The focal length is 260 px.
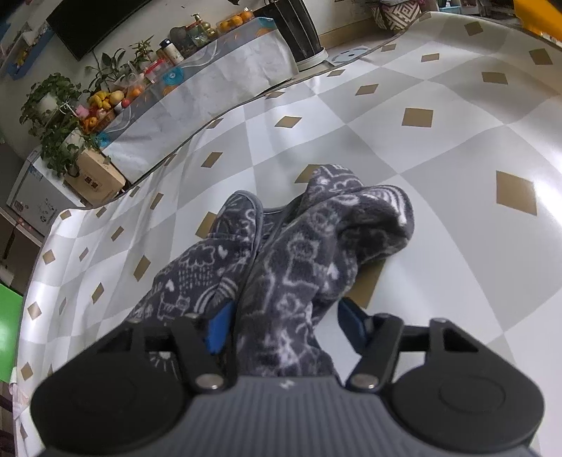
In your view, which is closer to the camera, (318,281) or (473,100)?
(318,281)

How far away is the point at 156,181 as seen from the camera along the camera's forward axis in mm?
647

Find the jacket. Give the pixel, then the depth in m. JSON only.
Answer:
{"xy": [291, 266], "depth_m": 0.133}

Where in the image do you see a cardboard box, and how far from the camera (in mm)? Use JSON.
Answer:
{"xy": [94, 179], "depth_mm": 1227}

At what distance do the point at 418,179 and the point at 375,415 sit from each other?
9.37 inches

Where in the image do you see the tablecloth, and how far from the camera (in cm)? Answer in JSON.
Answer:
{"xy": [438, 158], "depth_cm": 23.4}

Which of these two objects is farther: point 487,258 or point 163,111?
point 163,111

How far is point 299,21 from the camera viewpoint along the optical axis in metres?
1.035

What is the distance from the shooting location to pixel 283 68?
120.2cm

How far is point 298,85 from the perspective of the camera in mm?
591

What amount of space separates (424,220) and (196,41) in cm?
160.1

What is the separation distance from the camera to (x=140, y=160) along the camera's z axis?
1.346m

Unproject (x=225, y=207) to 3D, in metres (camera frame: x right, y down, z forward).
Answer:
(-0.065, -0.037, 0.271)

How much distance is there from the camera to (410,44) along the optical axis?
1.505 feet

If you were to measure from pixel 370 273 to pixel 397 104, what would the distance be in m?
0.303

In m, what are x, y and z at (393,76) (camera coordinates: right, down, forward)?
(0.212, -0.333, 0.413)

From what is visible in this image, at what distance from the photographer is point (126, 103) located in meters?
1.149

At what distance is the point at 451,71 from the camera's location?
0.315 meters

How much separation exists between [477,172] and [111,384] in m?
0.291

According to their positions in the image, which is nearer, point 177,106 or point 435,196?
point 435,196
